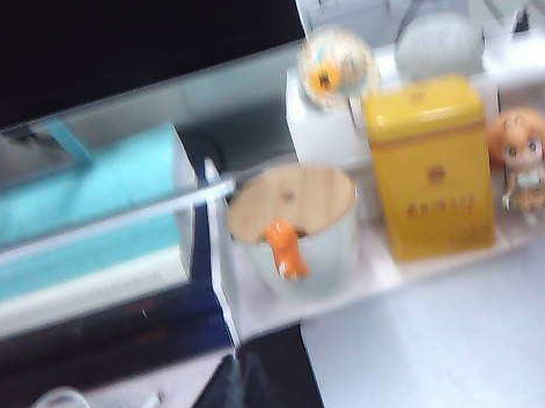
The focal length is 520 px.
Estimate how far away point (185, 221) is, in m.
0.445
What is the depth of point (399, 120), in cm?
37.9
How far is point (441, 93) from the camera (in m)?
0.395
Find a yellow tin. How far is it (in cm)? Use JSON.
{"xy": [425, 126], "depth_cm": 38.1}
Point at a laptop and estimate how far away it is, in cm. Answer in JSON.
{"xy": [528, 342], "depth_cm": 33.3}
